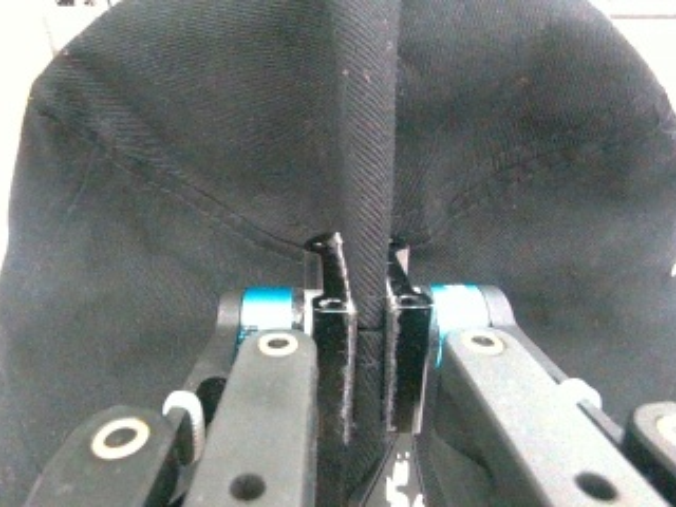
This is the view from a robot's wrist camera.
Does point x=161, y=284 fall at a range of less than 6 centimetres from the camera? no
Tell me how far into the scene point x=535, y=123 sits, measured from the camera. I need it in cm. ~12 centimetres
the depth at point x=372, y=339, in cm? ~8 centimetres
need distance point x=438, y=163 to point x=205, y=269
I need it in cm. ~6 centimetres
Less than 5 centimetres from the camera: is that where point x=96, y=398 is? no
